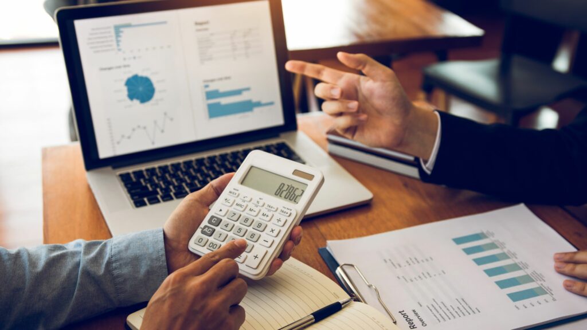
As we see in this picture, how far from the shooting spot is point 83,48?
2.96 ft

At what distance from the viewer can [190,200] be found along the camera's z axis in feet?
2.37

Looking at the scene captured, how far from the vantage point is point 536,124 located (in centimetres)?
280

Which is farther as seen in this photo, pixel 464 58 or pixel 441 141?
pixel 464 58

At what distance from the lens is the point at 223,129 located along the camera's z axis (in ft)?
3.36

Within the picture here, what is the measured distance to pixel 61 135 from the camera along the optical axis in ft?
8.45

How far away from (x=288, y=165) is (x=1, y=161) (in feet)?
6.84

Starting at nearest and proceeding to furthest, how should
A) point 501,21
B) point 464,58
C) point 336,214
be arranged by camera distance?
point 336,214
point 464,58
point 501,21

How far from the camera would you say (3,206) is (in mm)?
2092

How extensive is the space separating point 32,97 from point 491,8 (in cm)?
365

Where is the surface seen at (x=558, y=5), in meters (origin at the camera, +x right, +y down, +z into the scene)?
(0.88, -0.53, 1.75)

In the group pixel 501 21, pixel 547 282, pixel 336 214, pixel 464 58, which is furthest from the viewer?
pixel 501 21

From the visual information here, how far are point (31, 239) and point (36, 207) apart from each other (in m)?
0.21

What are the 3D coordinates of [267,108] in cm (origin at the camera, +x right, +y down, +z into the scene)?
(-5, -11, 105)

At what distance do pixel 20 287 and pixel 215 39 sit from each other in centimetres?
55

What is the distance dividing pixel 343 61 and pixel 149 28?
1.16ft

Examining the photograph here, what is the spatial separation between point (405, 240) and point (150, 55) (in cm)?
55

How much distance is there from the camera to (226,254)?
24.6 inches

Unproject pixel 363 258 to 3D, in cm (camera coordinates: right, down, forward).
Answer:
(10, 13, 75)

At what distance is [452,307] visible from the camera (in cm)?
66

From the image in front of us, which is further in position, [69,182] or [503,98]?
[503,98]

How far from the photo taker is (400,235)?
807mm
